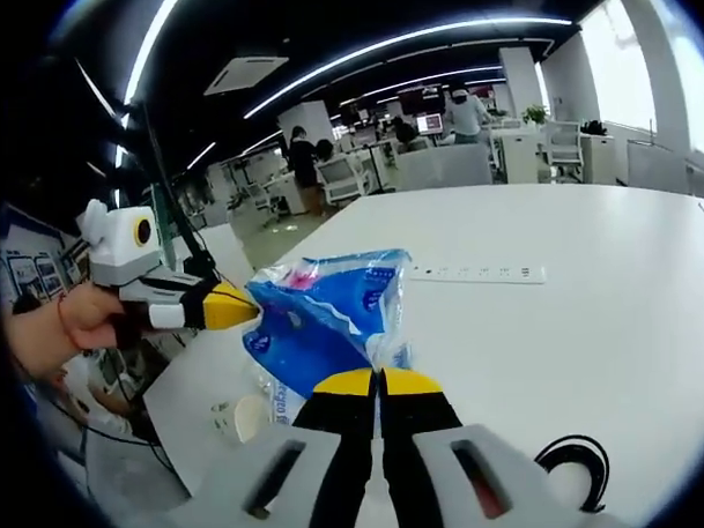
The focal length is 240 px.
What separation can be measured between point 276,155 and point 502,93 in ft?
17.84

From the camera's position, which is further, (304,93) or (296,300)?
(304,93)

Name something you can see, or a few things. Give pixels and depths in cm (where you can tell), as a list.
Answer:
- coiled black cable [573,456]
- pack [325,318]: 14.0 cm

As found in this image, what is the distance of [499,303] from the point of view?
0.34m

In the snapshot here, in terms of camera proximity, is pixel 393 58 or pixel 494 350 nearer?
pixel 494 350

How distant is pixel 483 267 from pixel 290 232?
3.38 m

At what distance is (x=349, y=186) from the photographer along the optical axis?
2733 millimetres

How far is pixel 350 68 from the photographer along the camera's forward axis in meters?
4.00

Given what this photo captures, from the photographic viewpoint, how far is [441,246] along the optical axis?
0.55 metres

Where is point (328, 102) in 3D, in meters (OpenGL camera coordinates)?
(-0.638, 3.914, -4.965)

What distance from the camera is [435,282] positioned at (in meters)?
0.45

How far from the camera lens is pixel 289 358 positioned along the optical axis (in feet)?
0.54

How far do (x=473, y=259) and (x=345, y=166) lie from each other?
239.9cm

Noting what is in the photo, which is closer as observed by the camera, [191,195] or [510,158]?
[510,158]

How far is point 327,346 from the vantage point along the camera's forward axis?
0.14 m

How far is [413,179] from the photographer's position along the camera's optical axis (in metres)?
1.07

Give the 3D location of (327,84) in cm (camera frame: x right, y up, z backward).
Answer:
(-63.8, 403.3, -440.8)

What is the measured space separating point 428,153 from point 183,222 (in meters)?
1.02
